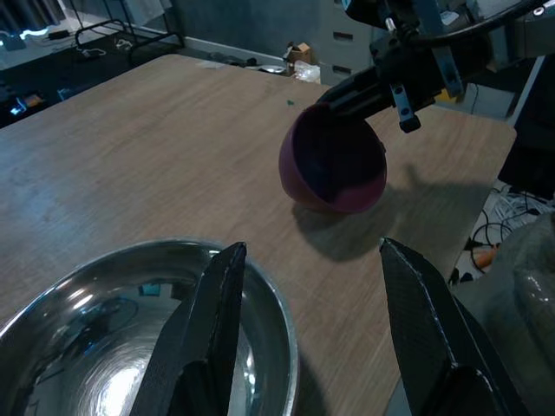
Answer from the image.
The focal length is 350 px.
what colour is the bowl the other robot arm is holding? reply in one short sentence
it's a dark purple or maroon colour.

How far away from the viewer does the surface at (18, 199) sit? Report lengths in cm. Roughly is fine. Write numbers in words.
forty-one centimetres

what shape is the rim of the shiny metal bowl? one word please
round

How far off is the purple bowl at (334, 159) from whoever took this picture? Report lengths in cm. Roughly is fine. Write numbers in words.
thirty-three centimetres

From the camera, how far is the surface at (192, 327)? Report lengths in cm. Roughly is fine. Write numbers in words.
seven centimetres

How far away from the viewer does the surface at (276, 348) sit? Report lengths in cm. Roughly is fine. Write numbers in words.
twenty centimetres

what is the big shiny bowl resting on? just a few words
on the wooden table

